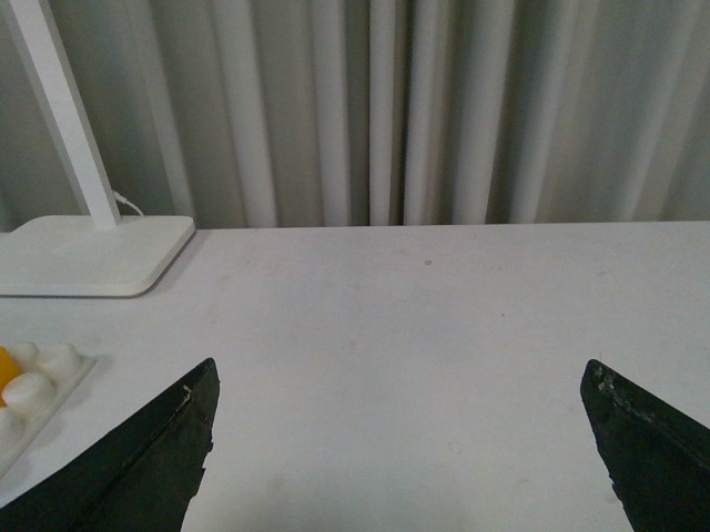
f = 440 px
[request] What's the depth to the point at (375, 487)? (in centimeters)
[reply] Its depth is about 26.1 centimeters.
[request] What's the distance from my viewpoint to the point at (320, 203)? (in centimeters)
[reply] Its depth is about 62.6 centimeters.
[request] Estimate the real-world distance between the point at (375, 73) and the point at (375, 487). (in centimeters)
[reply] Just about 42.9 centimeters.
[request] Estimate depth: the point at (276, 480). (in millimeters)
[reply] The point at (276, 480) sits about 266 millimeters away.
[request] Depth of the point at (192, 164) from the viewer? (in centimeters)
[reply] That's 58.2 centimeters.
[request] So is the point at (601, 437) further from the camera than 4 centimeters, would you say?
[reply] Yes
